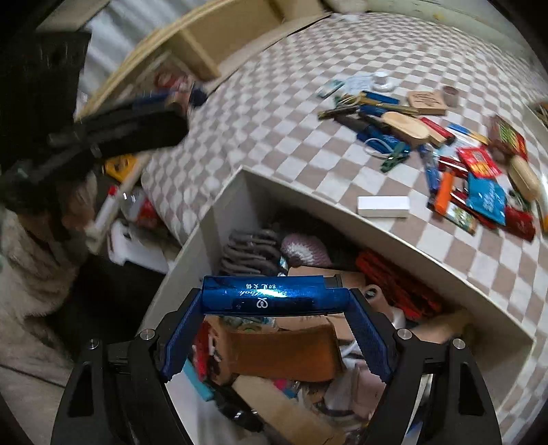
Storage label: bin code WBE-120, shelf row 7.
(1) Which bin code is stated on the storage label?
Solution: WBE-120
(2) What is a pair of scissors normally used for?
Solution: It is normally used for cutting materials such as paper or fabric.
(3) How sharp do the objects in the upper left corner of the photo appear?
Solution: Blurred and out of focus
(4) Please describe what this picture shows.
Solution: A gripper holds a shiny blue bar above a white box filled with assorted items, beside a checked cloth on which many small objects are spread out.
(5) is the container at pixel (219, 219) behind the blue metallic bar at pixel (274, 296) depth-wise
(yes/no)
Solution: yes
